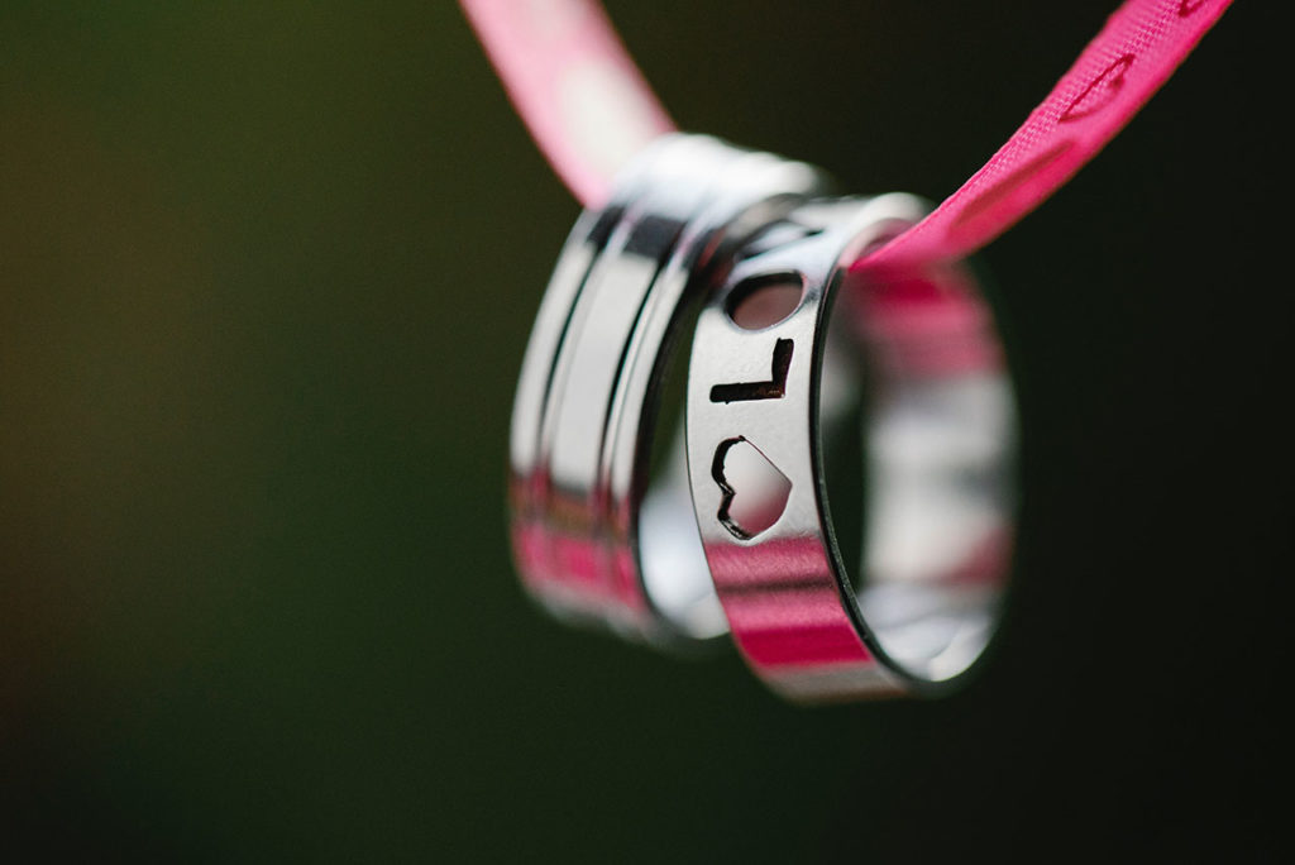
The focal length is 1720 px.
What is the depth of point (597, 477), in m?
0.071
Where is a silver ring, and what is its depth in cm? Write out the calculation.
Position in the image: (617, 387)
Edge pixels: (579, 620), (681, 135)
Size in pixels = sqrt((681 - 579)^2 + (620 - 135)^2) = 496 px
Actual size ≈ 2.1 cm
Distance = focal length * actual size / size in pixels = 1720 * 2.1 / 496 = 7.3 cm
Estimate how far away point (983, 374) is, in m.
0.090
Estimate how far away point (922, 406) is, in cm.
9.3
